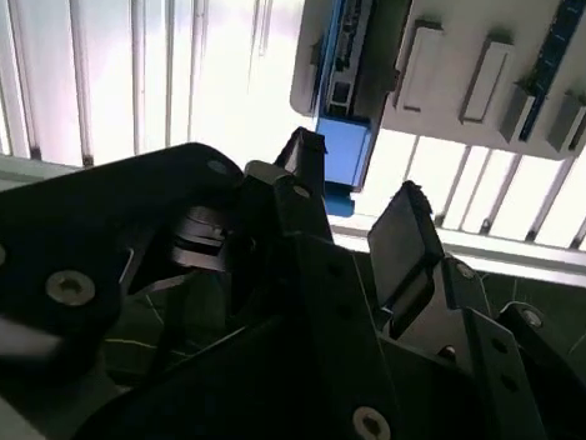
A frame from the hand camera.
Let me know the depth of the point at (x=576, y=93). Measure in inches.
Estimated at 12.7 in.
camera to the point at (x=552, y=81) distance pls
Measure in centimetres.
The point at (x=552, y=81) sits about 29.3 cm away.
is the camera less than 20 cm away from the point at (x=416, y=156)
no
